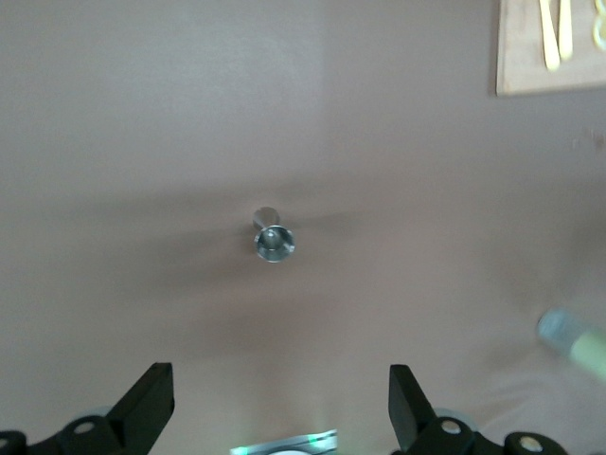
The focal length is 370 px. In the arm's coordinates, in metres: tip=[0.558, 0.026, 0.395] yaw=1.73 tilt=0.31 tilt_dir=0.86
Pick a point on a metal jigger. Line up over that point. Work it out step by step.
Metal jigger: pixel (273, 238)
Spot straight below the gripper: (242, 188)
Error right in the picture ~ 0.031 m
Error up in the picture ~ -0.047 m
Picture right, in the arm's axes = (cos(yaw), sin(yaw)) = (cos(1.73), sin(1.73)) = (-0.159, 0.987)
Picture up, in the arm's axes = (-sin(yaw), cos(yaw)) = (-0.987, -0.159)
Move = error right * picture right + error up * picture up = 0.031 * (-0.159, 0.987) + (-0.047) * (-0.987, -0.159) = (0.041, 0.038) m
New position = tip + move = (0.558, 0.026) + (0.041, 0.038) = (0.599, 0.064) m
Length of the move = sqrt(0.041**2 + 0.038**2) = 0.056 m
Lined up to begin with (within 0.02 m)? 0.056 >= 0.02, so no
